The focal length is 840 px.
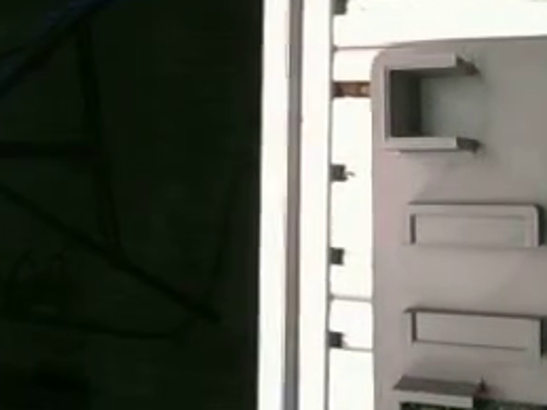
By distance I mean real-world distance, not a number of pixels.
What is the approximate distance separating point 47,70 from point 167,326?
1.456 ft

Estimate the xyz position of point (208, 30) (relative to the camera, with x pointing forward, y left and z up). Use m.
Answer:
(1.202, 0.095, 0.254)

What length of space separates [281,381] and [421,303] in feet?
0.22

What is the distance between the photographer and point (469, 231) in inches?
12.29

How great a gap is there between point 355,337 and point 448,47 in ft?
0.40

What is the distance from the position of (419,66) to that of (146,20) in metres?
1.00

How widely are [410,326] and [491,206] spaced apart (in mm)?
54

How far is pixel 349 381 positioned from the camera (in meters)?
0.34

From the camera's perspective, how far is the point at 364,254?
34.4 cm

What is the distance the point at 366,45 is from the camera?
1.113 ft

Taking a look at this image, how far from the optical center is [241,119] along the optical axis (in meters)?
1.20

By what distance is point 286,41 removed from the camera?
13.47 inches

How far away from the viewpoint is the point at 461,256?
320mm

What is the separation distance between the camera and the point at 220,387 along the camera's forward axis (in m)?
1.25

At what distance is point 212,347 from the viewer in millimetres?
1247

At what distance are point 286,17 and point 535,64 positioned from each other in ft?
0.33

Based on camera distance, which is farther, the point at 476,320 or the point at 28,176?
the point at 28,176

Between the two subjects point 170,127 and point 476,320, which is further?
point 170,127

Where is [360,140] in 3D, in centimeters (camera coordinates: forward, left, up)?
(34.1, -3.5, 2.7)

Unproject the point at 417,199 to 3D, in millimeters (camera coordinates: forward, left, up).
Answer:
(325, -55, 3)
